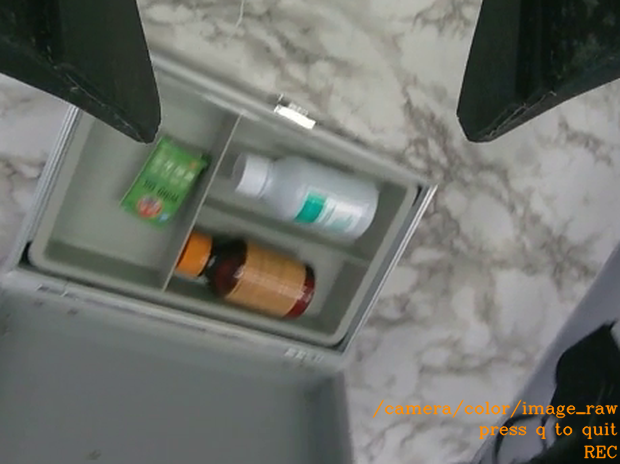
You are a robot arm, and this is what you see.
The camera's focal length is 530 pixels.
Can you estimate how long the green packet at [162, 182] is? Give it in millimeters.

Around 57 mm long.

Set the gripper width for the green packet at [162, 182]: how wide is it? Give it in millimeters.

About 35 mm, judging by the image.

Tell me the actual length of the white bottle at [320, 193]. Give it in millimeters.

It's about 109 mm long.

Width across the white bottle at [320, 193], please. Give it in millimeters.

That'd be about 46 mm.

